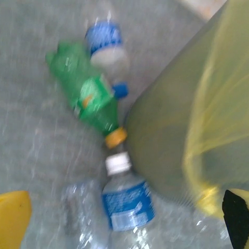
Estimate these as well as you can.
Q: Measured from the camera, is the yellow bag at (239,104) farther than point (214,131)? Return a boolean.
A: False
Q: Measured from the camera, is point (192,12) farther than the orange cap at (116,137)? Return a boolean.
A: True
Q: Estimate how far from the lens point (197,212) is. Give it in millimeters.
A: 348 mm.
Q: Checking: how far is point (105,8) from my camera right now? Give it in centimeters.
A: 32.3 cm.
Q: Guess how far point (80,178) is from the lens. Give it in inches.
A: 11.4 in.
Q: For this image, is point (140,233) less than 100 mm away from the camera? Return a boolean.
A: False
